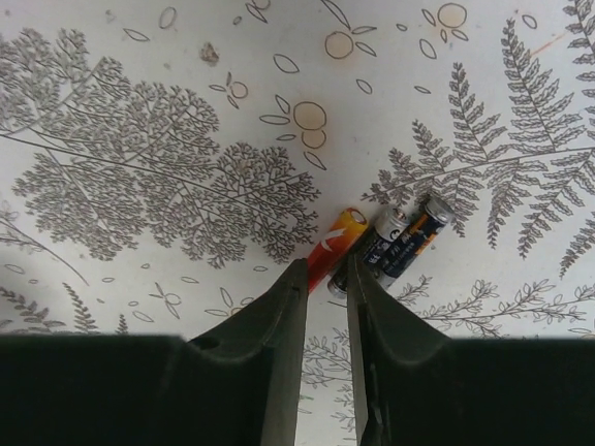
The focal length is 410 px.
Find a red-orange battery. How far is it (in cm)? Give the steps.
Location: (349, 225)
Endpoints: (320, 240), (341, 257)
Size in pixels = √((341 - 320)² + (257 - 240)²) = 27 px
Physical size ≈ 1.0 cm
Distance = focal length × physical size / size in pixels = 410 × 1.0 / 27 = 15.2 cm
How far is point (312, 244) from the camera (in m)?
0.159
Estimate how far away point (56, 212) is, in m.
0.163
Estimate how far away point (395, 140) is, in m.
0.136
